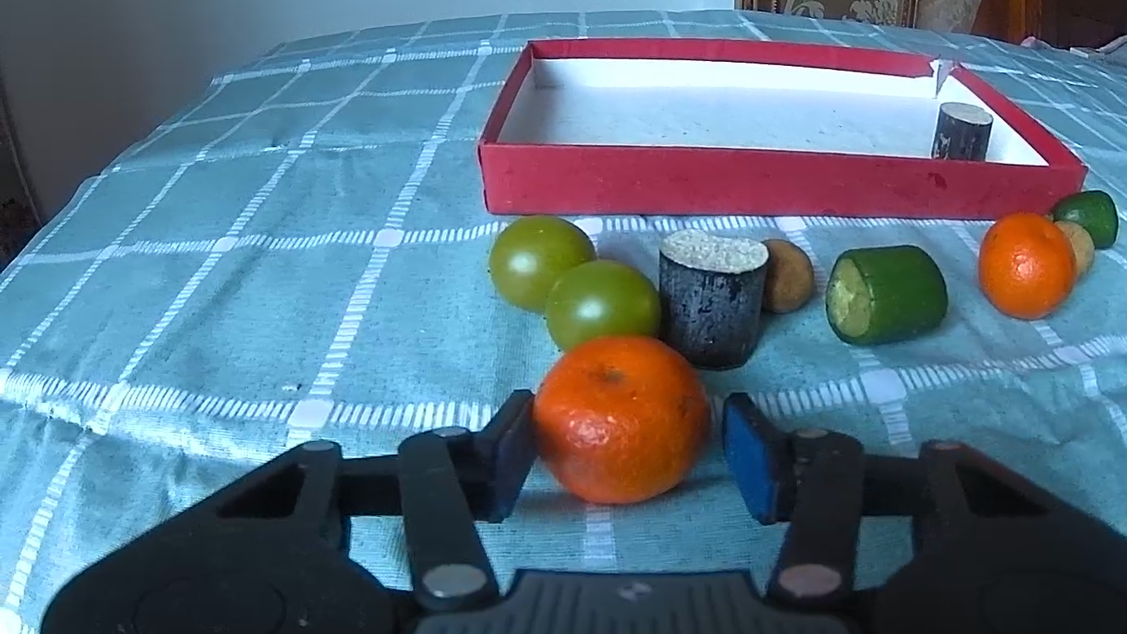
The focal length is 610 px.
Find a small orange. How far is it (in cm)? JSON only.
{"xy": [621, 410], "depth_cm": 13.7}
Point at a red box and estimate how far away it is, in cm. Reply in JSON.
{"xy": [594, 124], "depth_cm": 35.4}
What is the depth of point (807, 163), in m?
0.251
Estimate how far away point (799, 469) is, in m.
0.099
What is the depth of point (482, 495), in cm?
10.1
